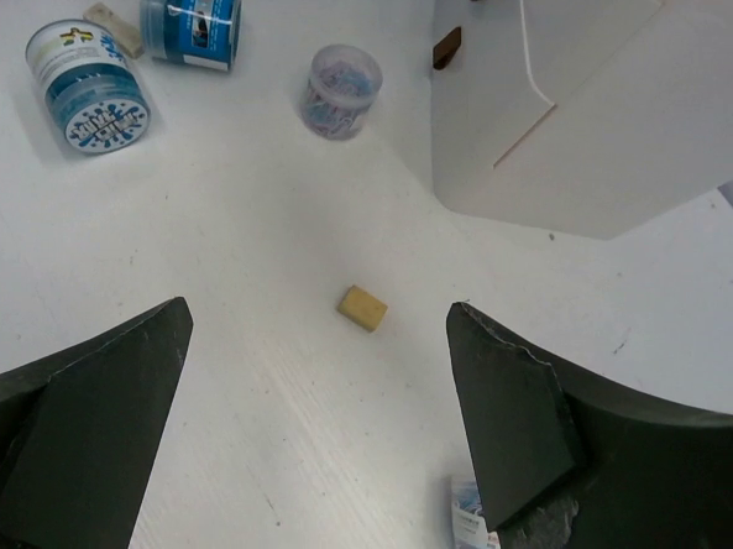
which way does the blue-white canister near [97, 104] need to move to get to the small yellow eraser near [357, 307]? left or right?
(a) left (b) right
b
To reach the blue container near [190, 16], does the small yellow eraser need to go left or right, judging by the image?
(a) left (b) right
a
Compared with the blue-white canister, is the blue container near [190, 16] down or up in the picture?
(a) up (b) down
a
To get the small yellow eraser onto the blue container near [190, 16], is the required image direction down or up?
(a) down (b) up
b
